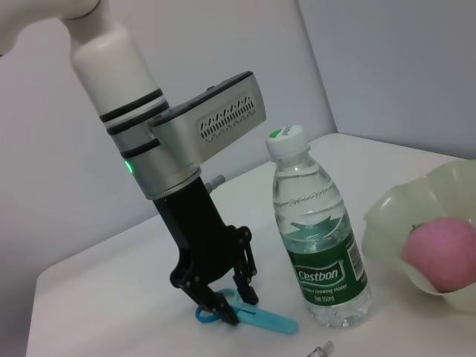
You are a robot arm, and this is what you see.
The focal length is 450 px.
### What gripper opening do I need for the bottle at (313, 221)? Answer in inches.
2.3 inches

